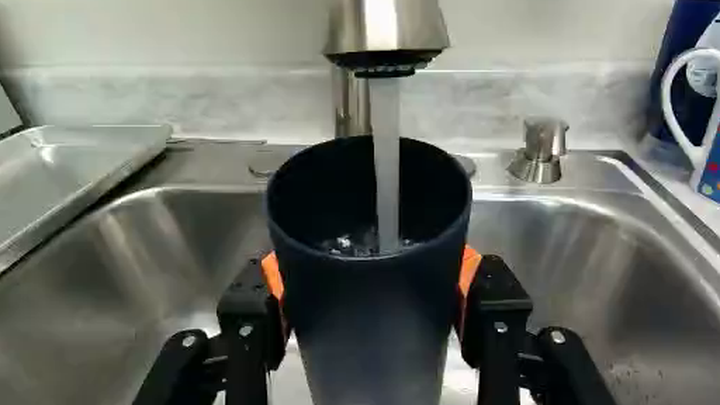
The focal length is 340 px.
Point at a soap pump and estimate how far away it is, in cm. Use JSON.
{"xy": [543, 149], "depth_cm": 34.5}
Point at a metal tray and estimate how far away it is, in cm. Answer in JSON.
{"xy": [48, 184], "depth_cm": 38.6}
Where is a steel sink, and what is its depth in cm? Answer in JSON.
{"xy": [612, 326], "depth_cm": 31.3}
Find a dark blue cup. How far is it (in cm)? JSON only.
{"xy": [376, 326], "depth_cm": 10.8}
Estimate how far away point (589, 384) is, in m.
0.102
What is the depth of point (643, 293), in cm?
28.0
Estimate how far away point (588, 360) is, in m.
0.111
